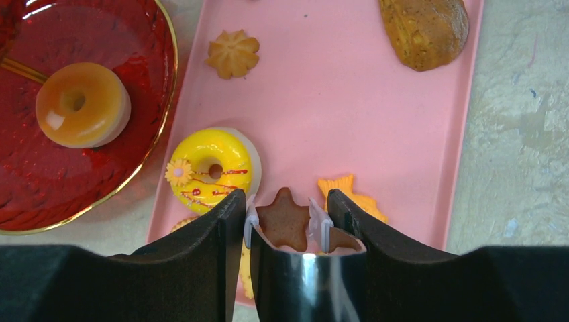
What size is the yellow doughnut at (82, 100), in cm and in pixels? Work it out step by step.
Real span: about 6.6 cm
Opposite edges: (83, 63), (83, 147)
Span in the image = 147 - 63 = 84 px
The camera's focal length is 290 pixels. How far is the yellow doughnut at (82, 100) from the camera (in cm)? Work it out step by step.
Distance = focal length * real span / span in the image = 290 * 6.6 / 84 = 22.8 cm
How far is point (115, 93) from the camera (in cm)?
22.2
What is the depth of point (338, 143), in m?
0.230
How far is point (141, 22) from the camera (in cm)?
24.0
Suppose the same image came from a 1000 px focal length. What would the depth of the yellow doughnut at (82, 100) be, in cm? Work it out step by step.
Distance = focal length * real span / span in the image = 1000 * 6.6 / 84 = 78.6 cm
